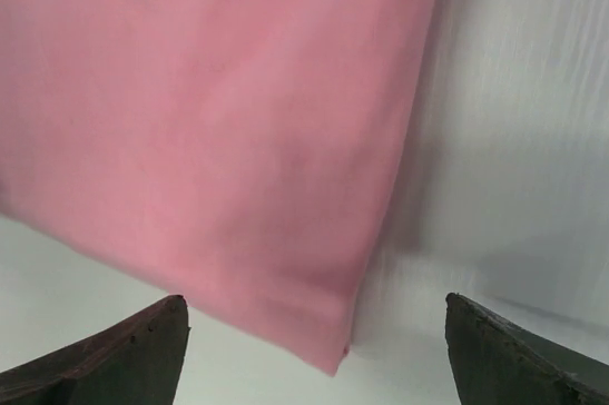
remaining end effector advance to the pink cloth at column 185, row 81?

0.082 m

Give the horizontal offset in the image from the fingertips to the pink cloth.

0.049 m to the left

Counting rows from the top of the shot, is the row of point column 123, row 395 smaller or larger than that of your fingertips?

larger

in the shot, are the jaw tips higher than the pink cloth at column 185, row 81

no

